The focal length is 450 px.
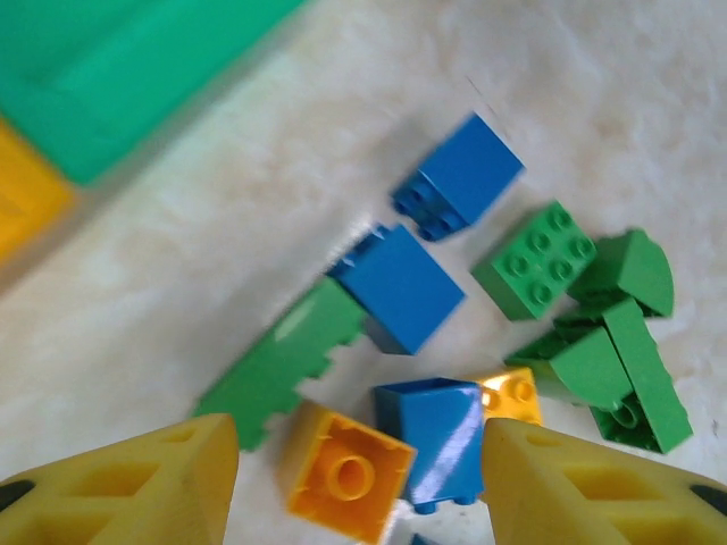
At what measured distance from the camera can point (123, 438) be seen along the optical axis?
158 mm

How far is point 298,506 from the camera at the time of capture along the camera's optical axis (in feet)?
0.44

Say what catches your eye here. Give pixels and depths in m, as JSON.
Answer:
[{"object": "blue lego", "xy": [437, 437], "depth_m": 0.157}, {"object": "orange lego", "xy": [347, 477], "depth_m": 0.144}]

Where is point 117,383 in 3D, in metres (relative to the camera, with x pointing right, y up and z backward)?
(-0.086, -0.039, -0.160)

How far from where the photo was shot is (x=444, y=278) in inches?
6.52

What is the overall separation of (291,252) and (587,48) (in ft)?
0.68

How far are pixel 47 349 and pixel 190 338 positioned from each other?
0.157ft

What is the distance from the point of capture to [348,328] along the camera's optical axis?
0.514 ft

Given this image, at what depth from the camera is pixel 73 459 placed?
0.07 m

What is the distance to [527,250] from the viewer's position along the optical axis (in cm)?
19.3

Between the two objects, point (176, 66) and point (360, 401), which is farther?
point (360, 401)

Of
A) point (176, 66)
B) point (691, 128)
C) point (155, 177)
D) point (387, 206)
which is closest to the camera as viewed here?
point (176, 66)

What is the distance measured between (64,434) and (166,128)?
0.12 m

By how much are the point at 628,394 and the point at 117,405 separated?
0.21m

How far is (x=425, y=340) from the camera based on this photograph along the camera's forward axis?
0.527 feet

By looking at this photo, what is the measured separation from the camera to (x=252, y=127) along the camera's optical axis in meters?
0.19

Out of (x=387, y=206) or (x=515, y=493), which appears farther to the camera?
(x=387, y=206)

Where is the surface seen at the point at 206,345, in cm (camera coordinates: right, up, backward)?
(-5.7, -2.7, -17.0)
